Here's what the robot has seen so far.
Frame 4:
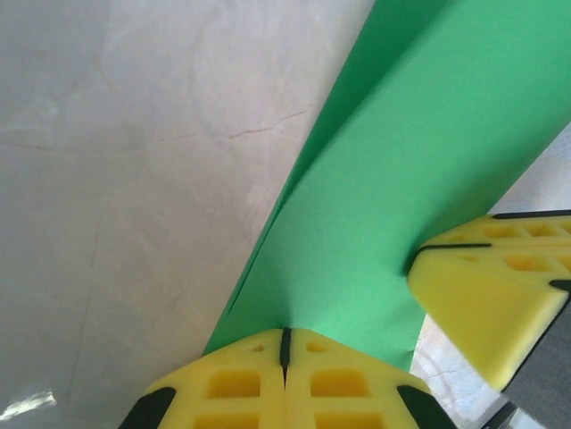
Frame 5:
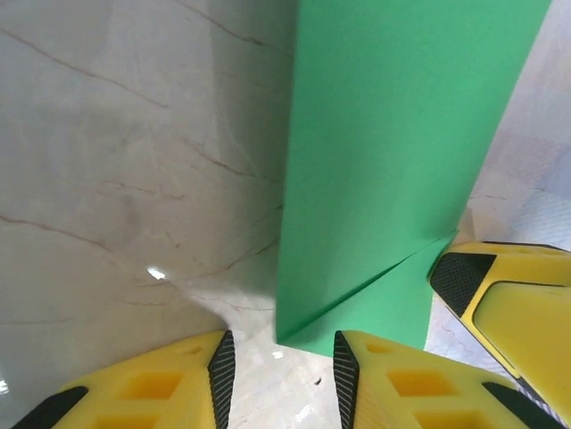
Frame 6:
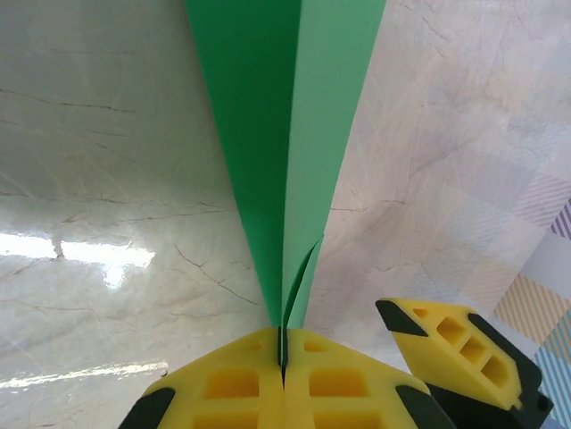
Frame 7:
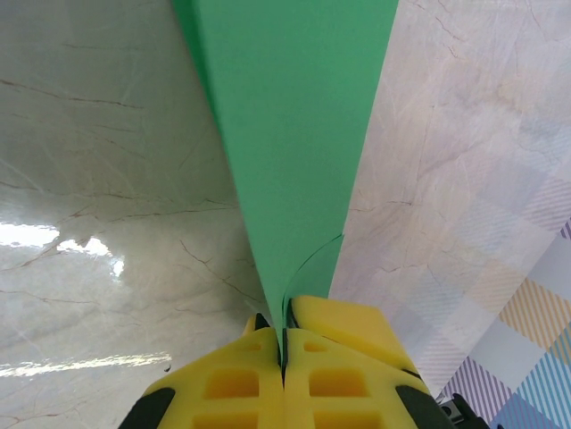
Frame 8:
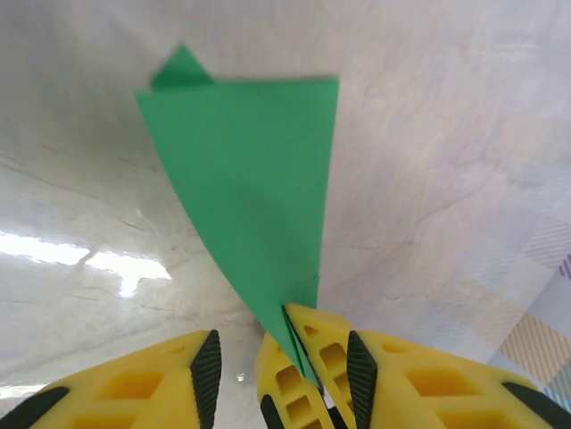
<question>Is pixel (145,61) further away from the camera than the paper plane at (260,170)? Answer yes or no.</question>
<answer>no</answer>
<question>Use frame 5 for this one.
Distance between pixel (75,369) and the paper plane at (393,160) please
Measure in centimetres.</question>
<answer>8.9 centimetres</answer>
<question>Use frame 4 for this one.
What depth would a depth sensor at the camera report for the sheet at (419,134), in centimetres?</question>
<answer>8.2 centimetres</answer>
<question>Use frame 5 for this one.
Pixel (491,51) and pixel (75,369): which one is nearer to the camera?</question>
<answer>pixel (75,369)</answer>
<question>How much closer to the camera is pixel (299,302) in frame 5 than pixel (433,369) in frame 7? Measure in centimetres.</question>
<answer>37.4 centimetres</answer>
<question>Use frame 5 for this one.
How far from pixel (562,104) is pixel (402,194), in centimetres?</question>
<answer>10.3 centimetres</answer>
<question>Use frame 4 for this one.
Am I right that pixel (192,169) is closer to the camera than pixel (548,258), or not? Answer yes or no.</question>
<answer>yes</answer>
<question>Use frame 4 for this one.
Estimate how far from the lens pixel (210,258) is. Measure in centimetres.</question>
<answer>6.2 centimetres</answer>
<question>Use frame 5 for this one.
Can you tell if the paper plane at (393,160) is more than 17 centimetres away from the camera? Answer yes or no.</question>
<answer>no</answer>
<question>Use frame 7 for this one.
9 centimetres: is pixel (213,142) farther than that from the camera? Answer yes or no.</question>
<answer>yes</answer>
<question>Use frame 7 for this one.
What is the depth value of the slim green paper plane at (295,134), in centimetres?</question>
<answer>12.7 centimetres</answer>
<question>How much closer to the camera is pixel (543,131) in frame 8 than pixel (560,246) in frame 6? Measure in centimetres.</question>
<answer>27.2 centimetres</answer>
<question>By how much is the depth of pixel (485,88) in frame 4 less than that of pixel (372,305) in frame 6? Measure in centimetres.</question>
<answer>16.3 centimetres</answer>
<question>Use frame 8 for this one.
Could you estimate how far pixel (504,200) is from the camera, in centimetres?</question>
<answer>31.1 centimetres</answer>
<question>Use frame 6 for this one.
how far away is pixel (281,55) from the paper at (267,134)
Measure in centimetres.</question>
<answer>2.5 centimetres</answer>
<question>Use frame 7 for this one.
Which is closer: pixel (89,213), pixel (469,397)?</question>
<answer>pixel (89,213)</answer>
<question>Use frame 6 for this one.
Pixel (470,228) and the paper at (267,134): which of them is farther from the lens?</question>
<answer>pixel (470,228)</answer>
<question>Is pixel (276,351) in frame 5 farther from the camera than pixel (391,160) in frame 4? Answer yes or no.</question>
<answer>yes</answer>
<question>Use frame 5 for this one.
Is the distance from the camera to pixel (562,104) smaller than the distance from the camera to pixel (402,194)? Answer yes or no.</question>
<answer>no</answer>
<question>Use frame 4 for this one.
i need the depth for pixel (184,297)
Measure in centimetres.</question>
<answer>6.3 centimetres</answer>
